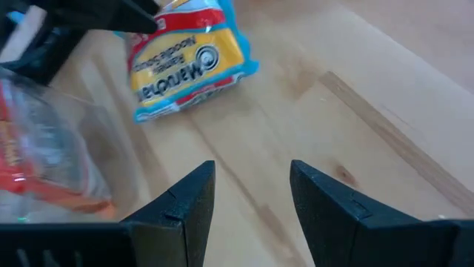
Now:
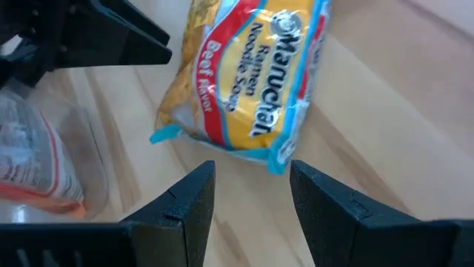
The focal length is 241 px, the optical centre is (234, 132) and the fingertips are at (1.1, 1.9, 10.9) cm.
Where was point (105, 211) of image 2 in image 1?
[135, 207]
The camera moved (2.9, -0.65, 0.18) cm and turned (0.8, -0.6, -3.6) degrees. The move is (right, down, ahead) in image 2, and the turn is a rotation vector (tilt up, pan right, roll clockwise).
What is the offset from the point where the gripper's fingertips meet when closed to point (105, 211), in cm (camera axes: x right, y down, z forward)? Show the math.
Match in image 1: (135, 207)
Lens distortion: small
Without the rotation = (135, 207) rotated by (-0.8, 0.6, 3.6) degrees = (133, 204)
Shift in x = 133 − 105 = 28 px
Pixels from centre = 133 − 234 = -101 px
Depth = (focal length × move right − pixels from centre × move ahead) / shift = (241 × 2.9 − (-101) × 0.18) / 28 = (698.9 − (-18.18)) / 28 = 717.08 / 28 = 25.6 cm
Right of the camera ≈ -13.9 cm
Down from the camera ≈ 8.5 cm
Offset = (right, down, depth) − fingertips = (-13.9, 8.5, 25.6) − (1.1, 1.9, 10.9) = (-15.0, 6.6, 14.7) cm
Between the fingers? no
